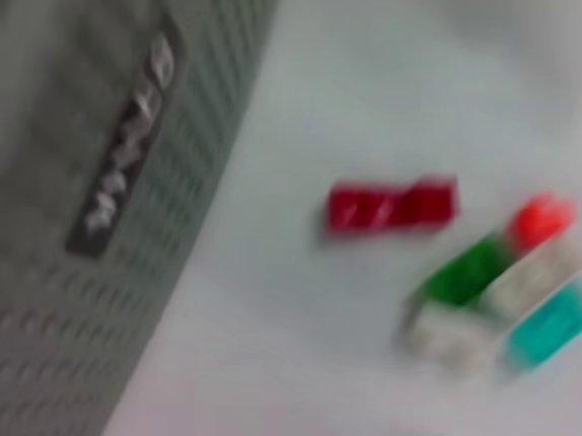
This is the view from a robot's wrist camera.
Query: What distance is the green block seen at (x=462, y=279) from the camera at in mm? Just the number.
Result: 244
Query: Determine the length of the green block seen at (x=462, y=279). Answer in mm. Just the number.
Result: 36
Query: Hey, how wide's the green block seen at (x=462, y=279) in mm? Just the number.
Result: 16
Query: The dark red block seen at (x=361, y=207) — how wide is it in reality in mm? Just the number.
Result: 19
